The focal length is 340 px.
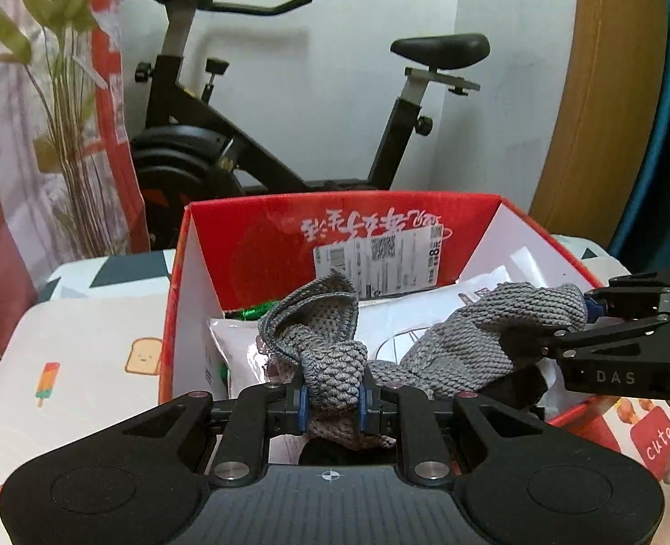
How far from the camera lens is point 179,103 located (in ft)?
2.144

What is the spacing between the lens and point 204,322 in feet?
0.710

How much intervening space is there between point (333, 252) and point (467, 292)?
12.2cm

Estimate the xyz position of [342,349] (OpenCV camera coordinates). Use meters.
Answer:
(0.003, 0.031, 0.135)

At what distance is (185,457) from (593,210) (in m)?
0.893

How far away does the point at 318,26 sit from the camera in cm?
82.6

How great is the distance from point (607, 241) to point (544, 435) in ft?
3.175

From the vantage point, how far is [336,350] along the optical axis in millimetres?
134

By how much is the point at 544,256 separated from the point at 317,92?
0.910m

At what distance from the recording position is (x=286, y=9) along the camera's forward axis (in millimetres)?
718

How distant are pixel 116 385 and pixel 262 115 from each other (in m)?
0.930

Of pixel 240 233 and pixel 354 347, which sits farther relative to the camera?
pixel 240 233

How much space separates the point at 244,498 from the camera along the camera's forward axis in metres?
0.050

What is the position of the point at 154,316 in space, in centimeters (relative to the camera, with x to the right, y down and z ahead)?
(-19.0, 4.5, 32.0)

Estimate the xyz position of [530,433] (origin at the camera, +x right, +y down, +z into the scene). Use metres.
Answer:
(0.050, 0.040, 0.069)

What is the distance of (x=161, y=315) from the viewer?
0.322 m

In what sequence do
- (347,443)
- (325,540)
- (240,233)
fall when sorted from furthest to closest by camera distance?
(240,233) → (347,443) → (325,540)

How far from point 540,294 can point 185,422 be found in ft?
0.641

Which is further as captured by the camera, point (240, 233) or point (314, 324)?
point (240, 233)

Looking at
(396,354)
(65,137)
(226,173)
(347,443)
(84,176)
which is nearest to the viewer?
(347,443)

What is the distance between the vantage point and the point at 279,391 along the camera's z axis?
10.1cm

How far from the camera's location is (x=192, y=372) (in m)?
0.160

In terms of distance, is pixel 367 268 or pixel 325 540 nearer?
pixel 325 540
